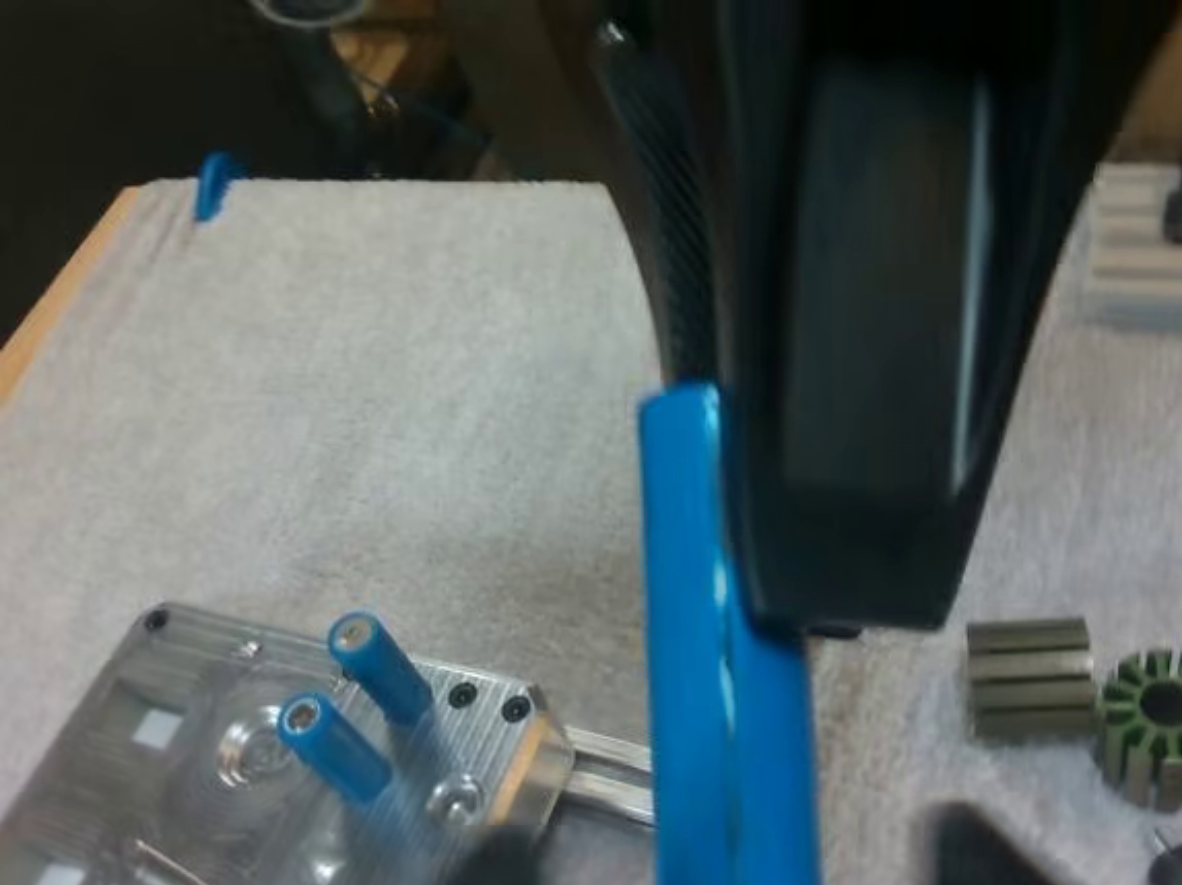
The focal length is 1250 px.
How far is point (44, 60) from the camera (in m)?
1.057
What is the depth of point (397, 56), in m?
2.027
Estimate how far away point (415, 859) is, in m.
0.408
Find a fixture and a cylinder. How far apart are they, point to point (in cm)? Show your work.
Fixture: at (184, 865), depth ~ 42.5 cm
Cylinder: at (339, 751), depth ~ 40.3 cm
Offset in the image plane ~ 7.1 cm
Depth offset = 42.5 - 40.3 = 2.2 cm
Straight-line distance = sqrt(offset in the image plane**2 + depth offset**2) = sqrt(7.1**2 + 2.2**2) = 7.4 cm
